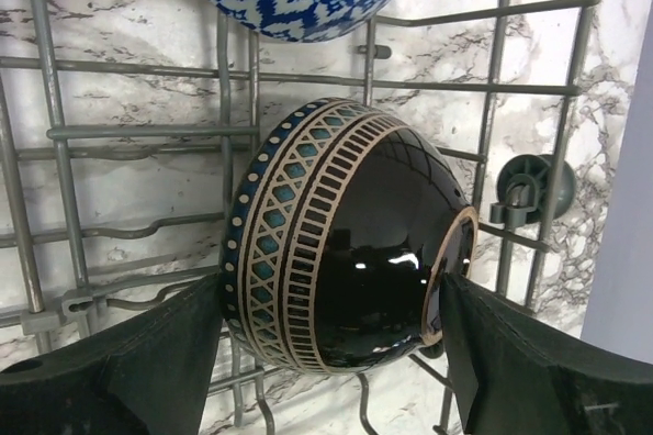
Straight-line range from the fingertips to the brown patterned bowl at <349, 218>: 3.5 cm.
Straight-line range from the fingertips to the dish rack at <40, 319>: 10.8 cm.
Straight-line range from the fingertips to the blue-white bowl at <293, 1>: 9.7 cm.
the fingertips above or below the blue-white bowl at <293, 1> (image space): Below.
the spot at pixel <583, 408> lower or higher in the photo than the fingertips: Lower.
